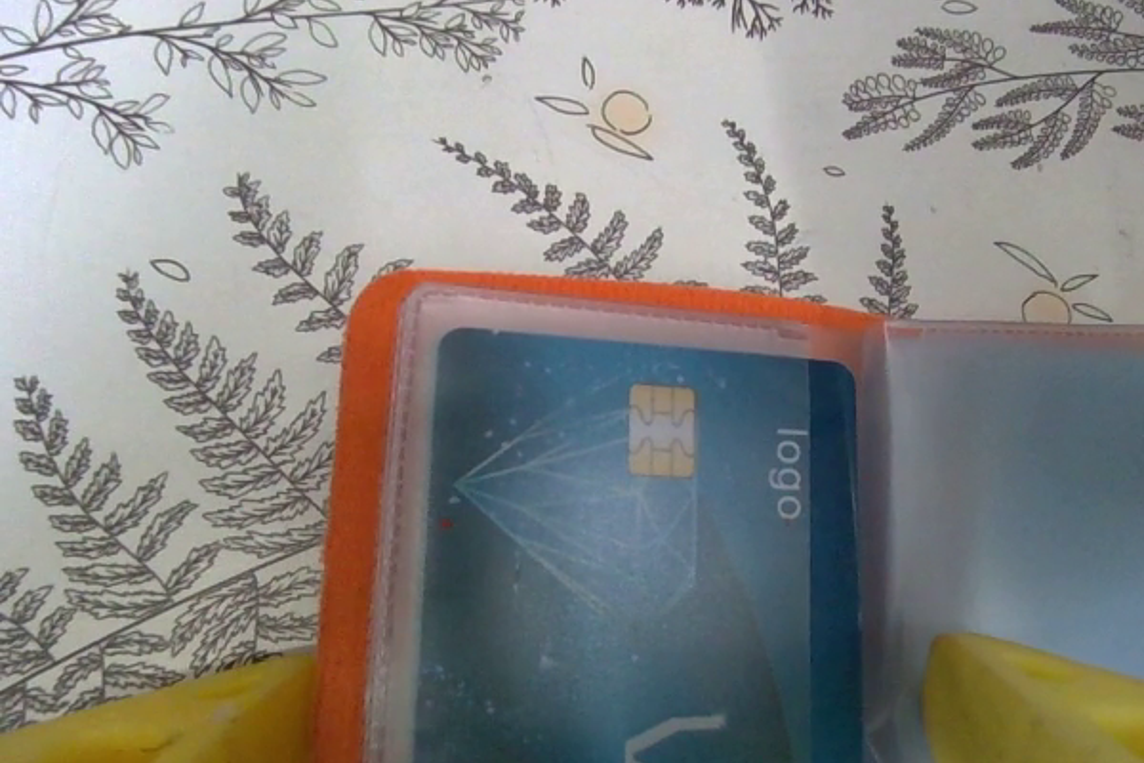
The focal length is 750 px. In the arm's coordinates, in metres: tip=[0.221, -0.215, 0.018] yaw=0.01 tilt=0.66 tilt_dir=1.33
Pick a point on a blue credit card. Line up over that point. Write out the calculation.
Blue credit card: pixel (637, 695)
Where the gripper would land: (630, 677)
Offset right in the picture ≈ -0.002 m
Offset up in the picture ≈ 0.000 m
Picture right, in the arm's axes = (cos(yaw), sin(yaw)) = (cos(0.01), sin(0.01)) = (1.000, 0.010)
Picture up, in the arm's axes = (-sin(yaw), cos(yaw)) = (-0.010, 1.000)
Move = offset right · picture right + offset up · picture up = -0.002 · (1.000, 0.010) + 0.000 · (-0.010, 1.000) = (-0.002, 0.000) m
Target = tip + move = (0.221, -0.215) + (-0.002, 0.000) = (0.219, -0.215) m
Distance to move = √((-0.002)² + 0.000²) = 0.002 m
Lined up already (within 0.02 m)? 0.002 < 0.02, so yes
